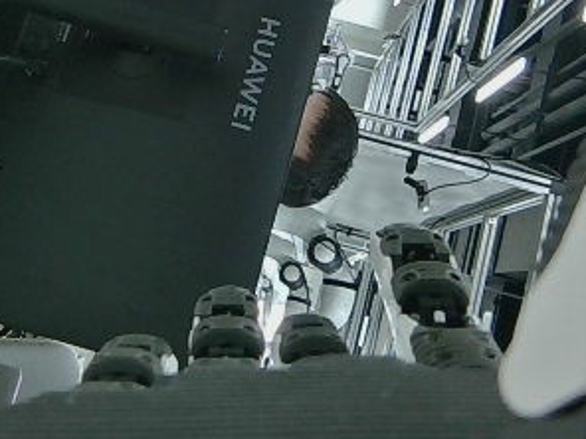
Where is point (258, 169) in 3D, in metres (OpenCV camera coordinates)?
(-0.030, -0.044, 0.800)

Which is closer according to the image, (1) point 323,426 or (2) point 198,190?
(1) point 323,426

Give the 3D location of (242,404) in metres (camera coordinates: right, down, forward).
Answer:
(-0.006, 0.021, 0.107)

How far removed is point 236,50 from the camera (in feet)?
2.672

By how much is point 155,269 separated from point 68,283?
77 mm

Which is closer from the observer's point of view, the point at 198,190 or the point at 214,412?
the point at 214,412

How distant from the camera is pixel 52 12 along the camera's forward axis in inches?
29.44

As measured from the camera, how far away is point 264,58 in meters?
0.813

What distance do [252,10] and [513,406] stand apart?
75.3cm

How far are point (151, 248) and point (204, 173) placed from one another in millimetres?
80

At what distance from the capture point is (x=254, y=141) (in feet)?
2.633

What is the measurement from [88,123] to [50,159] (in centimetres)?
4.6

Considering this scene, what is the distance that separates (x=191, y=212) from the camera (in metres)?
0.796

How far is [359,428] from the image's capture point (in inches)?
3.99

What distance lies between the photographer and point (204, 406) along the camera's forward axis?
0.107m

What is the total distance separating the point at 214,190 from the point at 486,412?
2.299 ft

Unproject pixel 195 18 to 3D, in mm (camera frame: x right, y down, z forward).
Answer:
(-89, -183, 821)

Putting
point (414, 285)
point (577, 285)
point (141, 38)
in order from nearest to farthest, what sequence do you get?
1. point (577, 285)
2. point (414, 285)
3. point (141, 38)

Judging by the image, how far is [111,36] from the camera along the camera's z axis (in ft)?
2.518

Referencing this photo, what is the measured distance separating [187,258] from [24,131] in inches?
7.38

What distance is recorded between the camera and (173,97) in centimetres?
81.0

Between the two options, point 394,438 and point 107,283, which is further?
point 107,283

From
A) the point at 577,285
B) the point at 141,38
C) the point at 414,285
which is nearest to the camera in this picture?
the point at 577,285
